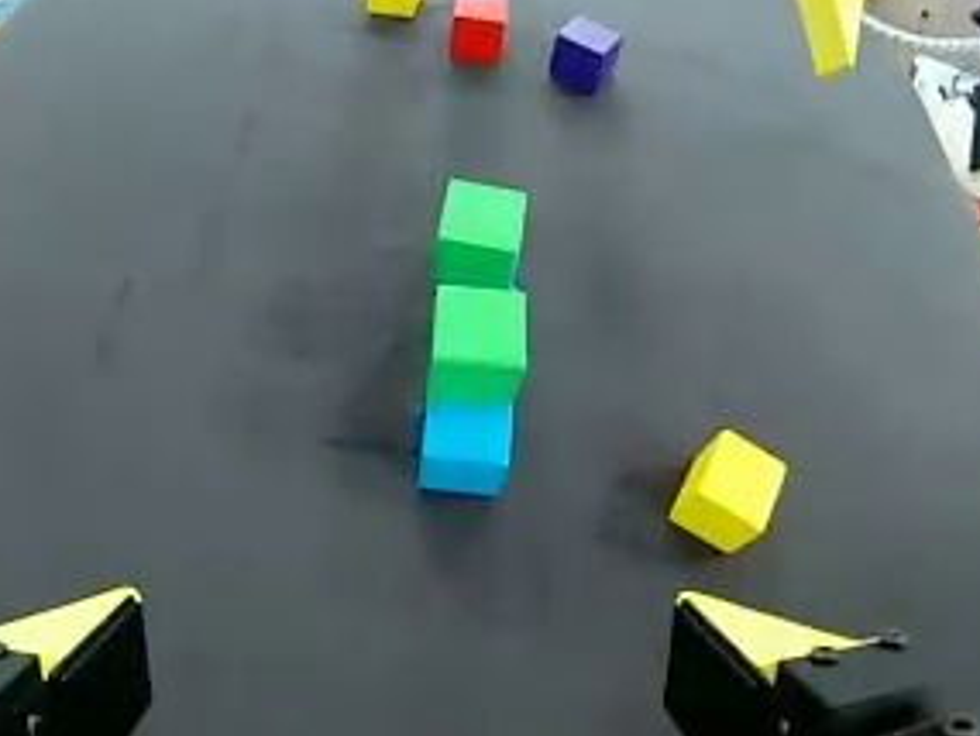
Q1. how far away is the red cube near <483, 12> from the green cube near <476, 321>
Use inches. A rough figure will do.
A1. Best guess: 9 in.

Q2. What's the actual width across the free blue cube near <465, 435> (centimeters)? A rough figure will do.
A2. Maybe 3 cm.

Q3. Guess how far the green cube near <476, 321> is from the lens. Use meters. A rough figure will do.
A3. Estimated at 0.24 m.

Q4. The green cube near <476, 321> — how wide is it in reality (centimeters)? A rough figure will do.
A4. Looks like 3 cm.

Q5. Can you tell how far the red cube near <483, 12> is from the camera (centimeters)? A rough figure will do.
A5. Estimated at 39 cm.

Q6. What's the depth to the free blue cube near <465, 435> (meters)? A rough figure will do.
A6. 0.25 m.

